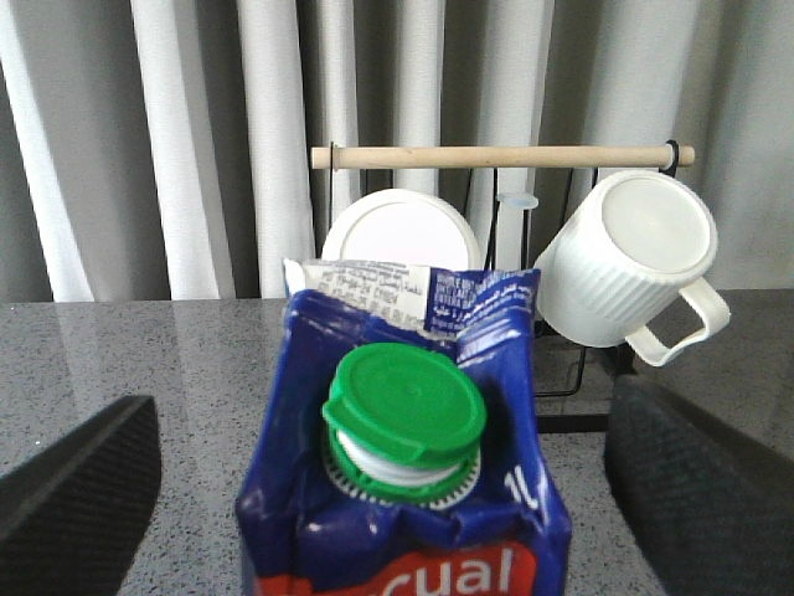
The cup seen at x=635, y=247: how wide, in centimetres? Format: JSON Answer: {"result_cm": 10.0}
